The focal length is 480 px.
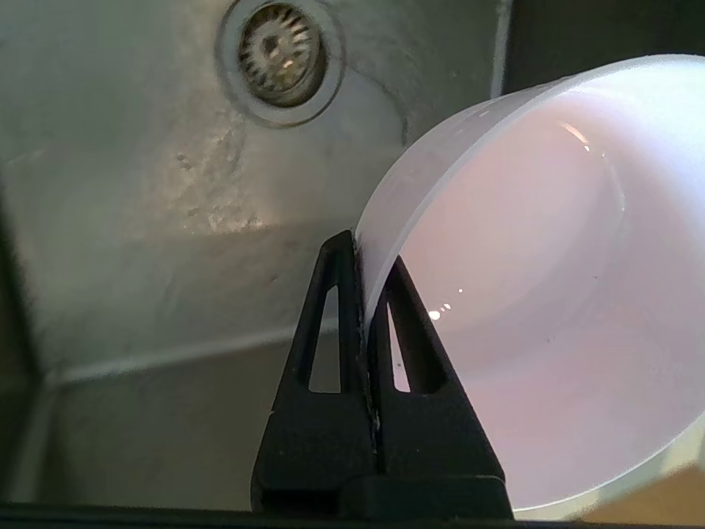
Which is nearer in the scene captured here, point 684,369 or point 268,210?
point 684,369

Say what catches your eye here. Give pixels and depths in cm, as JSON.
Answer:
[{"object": "drain", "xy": [279, 55], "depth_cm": 41.6}]

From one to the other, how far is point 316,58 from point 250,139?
9.5cm

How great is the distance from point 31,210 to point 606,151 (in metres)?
0.385

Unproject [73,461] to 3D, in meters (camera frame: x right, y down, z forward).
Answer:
(-0.219, 0.155, 0.352)

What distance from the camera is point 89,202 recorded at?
1.216ft

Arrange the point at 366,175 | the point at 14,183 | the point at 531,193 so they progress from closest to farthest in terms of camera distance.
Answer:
the point at 531,193 → the point at 14,183 → the point at 366,175

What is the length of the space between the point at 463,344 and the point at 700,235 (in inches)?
3.35

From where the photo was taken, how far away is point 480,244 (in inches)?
6.93

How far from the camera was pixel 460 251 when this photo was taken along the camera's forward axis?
0.176 m

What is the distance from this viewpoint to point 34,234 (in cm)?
35.8

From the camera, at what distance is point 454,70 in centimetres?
47.9

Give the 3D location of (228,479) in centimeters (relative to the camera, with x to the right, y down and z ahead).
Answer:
(-9.7, 16.8, 36.1)

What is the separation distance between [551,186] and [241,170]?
0.309 metres

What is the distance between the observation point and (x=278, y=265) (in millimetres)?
454

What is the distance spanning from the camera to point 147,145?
38.1 centimetres

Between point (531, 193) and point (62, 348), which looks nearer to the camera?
point (531, 193)

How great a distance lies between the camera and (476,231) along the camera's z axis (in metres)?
0.173
